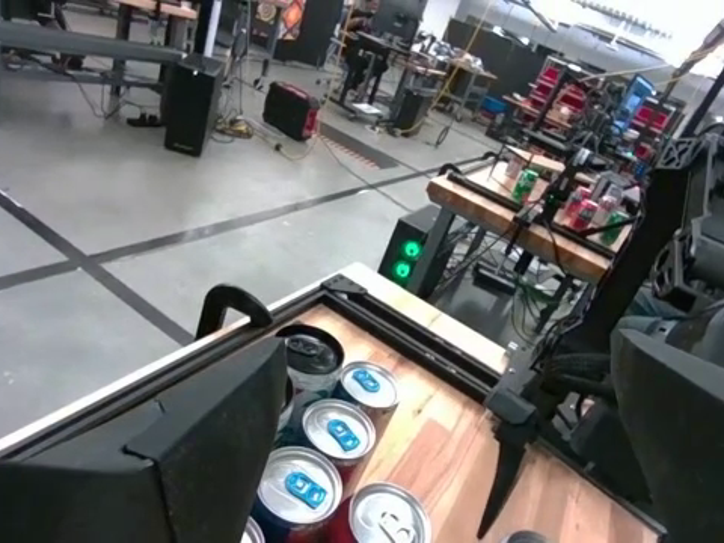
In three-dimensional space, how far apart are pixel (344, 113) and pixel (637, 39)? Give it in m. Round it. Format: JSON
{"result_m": 3.2}

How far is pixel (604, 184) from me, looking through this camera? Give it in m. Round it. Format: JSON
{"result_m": 2.0}

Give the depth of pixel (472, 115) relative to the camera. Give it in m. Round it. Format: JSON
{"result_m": 5.6}

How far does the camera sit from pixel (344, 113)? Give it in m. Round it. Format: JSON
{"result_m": 5.9}

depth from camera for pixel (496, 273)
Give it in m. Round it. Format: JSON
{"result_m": 2.9}

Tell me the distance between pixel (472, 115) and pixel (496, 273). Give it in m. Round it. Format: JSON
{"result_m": 3.3}

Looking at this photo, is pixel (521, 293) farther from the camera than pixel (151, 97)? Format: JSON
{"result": false}

